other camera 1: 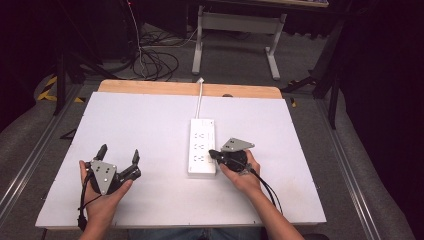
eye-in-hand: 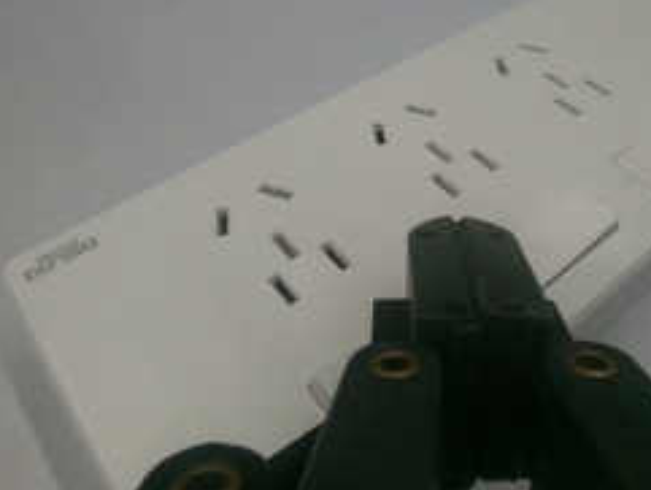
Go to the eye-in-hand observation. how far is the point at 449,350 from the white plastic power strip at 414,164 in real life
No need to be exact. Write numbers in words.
Three inches

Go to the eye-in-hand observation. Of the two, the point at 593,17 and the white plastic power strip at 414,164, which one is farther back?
The point at 593,17

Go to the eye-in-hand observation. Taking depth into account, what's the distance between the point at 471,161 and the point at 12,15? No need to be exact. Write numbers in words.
Eight inches

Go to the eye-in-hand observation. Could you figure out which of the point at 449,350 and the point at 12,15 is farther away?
The point at 12,15

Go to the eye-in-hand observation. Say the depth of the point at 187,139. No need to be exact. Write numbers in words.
Seven inches

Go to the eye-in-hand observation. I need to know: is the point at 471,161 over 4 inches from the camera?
Yes

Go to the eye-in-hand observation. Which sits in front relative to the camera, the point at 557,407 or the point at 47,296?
The point at 557,407

